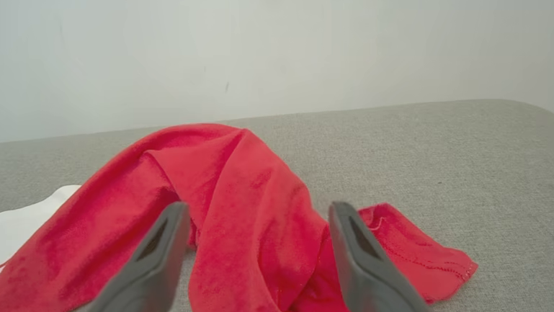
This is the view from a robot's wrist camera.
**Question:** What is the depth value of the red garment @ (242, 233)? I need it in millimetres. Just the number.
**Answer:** 204

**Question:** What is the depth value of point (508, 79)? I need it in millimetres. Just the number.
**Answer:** 621

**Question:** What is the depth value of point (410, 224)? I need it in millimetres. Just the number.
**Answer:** 237

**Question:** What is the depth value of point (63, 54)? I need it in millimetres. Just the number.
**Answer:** 606

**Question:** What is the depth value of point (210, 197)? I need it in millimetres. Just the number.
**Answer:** 236

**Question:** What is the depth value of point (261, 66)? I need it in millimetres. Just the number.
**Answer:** 616

